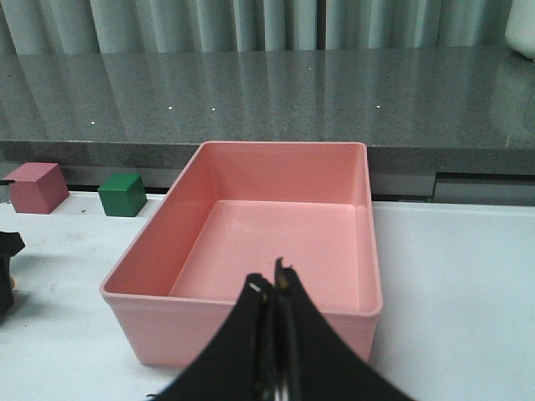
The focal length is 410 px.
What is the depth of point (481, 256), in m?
0.516
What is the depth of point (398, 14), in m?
1.100
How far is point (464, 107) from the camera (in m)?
0.704
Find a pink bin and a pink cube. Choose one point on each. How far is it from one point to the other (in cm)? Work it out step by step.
Pink bin: at (247, 204), depth ≈ 64.4 cm
Pink cube: at (39, 190), depth ≈ 64.1 cm
Offset in the image plane ≈ 32.2 cm
Depth offset = 64.4 − 64.1 = 0.3 cm
Distance = √(offset in the image plane² + depth offset²) = √(32.2² + 0.3²) = 32.2 cm
